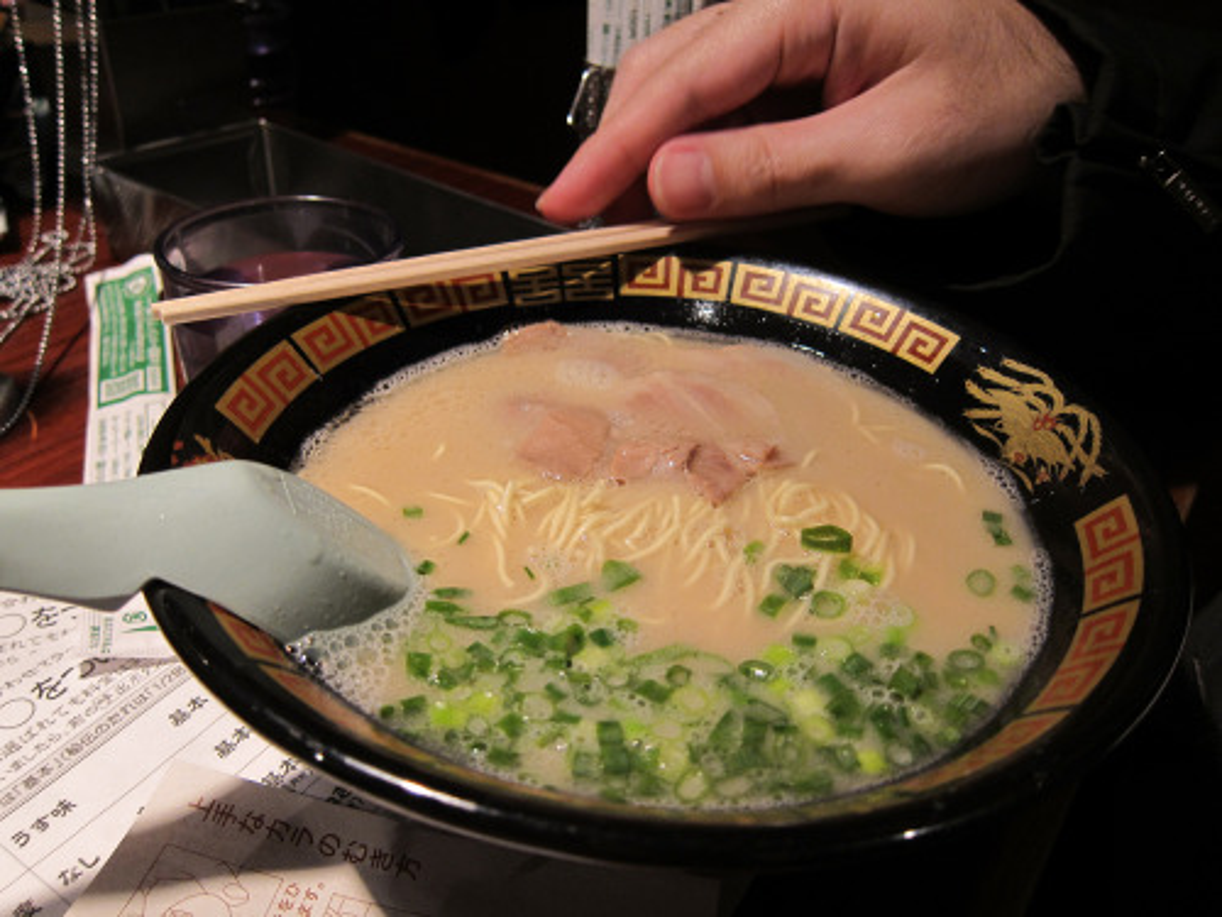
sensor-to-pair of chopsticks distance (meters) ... 0.304
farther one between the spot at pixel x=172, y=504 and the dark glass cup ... dark glass cup
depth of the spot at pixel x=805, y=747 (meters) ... 0.229
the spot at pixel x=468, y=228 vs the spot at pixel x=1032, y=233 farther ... spot at pixel x=468, y=228
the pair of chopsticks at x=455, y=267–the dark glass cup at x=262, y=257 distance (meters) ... 0.080
